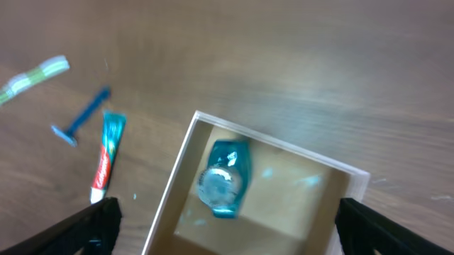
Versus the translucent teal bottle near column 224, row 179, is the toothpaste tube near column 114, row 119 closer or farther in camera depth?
farther
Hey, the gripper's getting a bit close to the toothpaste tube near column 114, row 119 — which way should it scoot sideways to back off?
right
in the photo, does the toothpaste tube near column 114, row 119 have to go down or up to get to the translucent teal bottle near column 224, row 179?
down
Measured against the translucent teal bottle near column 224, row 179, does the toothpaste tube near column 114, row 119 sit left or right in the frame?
left
